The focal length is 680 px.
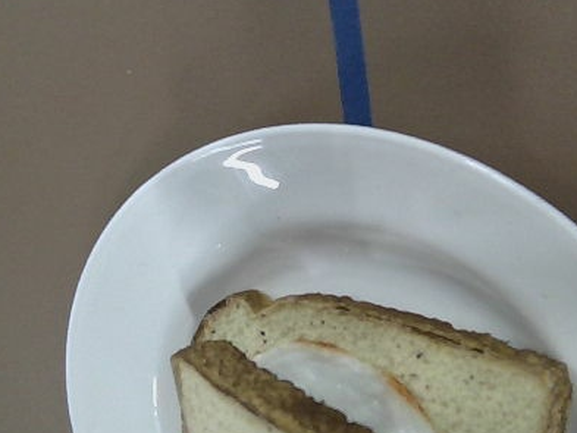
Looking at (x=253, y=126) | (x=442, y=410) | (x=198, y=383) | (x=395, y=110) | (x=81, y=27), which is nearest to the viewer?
(x=198, y=383)

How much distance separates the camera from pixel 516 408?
0.604 feet

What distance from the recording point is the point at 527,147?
0.199 meters

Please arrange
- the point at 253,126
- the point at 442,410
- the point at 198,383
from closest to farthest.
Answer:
the point at 198,383 < the point at 442,410 < the point at 253,126

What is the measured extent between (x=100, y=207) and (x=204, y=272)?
6.9cm

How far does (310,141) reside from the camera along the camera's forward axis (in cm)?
19.5

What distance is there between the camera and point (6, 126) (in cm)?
30.2

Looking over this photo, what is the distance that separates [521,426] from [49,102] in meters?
0.221

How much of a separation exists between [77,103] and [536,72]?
0.179 meters

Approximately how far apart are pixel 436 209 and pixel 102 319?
0.444 ft

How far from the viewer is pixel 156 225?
0.768ft

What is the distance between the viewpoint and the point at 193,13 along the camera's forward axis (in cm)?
24.5

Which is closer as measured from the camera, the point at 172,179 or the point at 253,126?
the point at 172,179

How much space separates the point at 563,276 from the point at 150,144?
0.162 meters

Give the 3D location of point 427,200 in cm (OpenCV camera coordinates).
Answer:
(3.9, -0.4, 18.8)

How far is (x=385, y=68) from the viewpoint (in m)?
0.215

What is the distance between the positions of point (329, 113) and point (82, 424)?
0.513ft

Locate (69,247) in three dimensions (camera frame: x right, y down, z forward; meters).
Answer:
(-0.095, 0.014, 0.299)

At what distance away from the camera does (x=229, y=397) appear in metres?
0.163

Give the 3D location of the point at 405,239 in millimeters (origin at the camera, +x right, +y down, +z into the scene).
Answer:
(35, 7, 203)

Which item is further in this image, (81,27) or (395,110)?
(81,27)

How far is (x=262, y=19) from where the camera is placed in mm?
233
